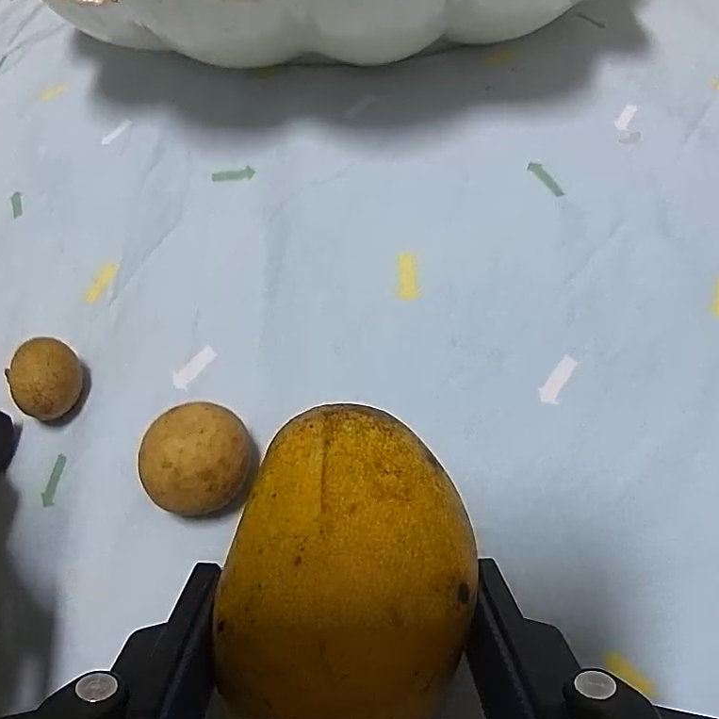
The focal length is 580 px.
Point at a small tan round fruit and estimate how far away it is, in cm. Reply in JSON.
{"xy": [195, 447], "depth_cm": 12.4}
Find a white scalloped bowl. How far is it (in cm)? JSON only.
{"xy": [373, 5], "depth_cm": 13.0}
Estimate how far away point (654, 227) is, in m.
0.154
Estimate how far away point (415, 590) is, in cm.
9.3
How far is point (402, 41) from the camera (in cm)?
15.1
